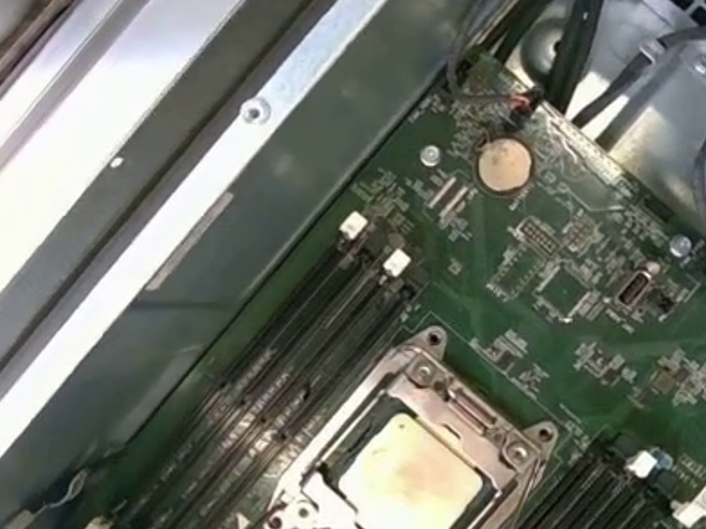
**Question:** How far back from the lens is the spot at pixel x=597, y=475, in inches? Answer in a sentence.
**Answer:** From where the picture was taken, the spot at pixel x=597, y=475 is about 10.2 inches away.

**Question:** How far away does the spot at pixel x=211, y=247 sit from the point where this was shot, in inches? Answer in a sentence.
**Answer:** The spot at pixel x=211, y=247 appears at a camera distance of 7.4 inches.

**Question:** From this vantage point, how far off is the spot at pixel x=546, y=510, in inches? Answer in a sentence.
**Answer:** The spot at pixel x=546, y=510 appears at a camera distance of 10.2 inches.

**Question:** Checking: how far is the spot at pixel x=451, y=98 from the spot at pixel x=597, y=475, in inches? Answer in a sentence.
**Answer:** As the crow flies, the spot at pixel x=451, y=98 to the spot at pixel x=597, y=475 is 6.0 inches.

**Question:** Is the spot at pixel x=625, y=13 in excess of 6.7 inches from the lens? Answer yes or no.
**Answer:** yes

